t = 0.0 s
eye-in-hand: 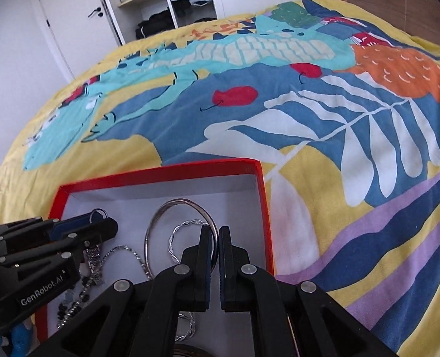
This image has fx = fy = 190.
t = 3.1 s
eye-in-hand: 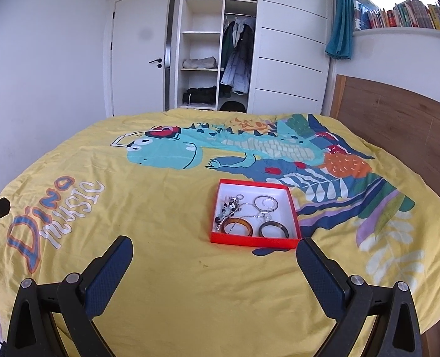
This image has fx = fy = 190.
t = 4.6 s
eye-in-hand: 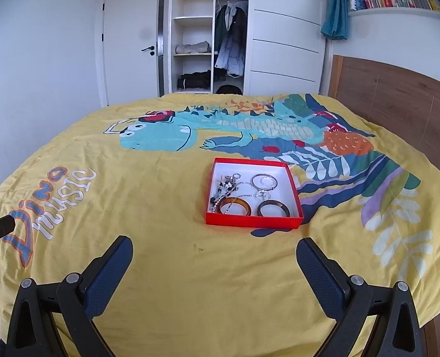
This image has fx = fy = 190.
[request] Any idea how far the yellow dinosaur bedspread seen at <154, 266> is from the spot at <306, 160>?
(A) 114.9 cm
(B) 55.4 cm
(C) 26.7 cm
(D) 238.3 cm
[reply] B
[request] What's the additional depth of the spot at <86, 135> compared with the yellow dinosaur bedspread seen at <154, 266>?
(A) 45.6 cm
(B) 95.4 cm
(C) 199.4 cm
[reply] A
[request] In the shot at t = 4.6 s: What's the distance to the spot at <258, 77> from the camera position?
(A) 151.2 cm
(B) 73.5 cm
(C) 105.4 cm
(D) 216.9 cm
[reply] A
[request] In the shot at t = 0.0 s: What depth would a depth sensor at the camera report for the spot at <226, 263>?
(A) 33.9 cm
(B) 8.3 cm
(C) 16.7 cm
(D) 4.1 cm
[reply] B
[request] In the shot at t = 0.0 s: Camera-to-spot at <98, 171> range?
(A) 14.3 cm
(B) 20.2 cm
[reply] B
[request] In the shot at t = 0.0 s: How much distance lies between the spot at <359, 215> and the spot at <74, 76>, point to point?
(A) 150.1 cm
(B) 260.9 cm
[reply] B
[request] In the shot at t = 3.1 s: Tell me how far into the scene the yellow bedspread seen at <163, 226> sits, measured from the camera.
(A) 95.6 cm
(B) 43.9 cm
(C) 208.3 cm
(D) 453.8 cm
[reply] B
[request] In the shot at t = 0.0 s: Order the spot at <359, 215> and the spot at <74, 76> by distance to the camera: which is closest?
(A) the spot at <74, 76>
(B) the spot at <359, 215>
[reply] B
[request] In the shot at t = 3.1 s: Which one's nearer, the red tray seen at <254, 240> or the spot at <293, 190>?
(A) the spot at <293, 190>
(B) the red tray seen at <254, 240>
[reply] B
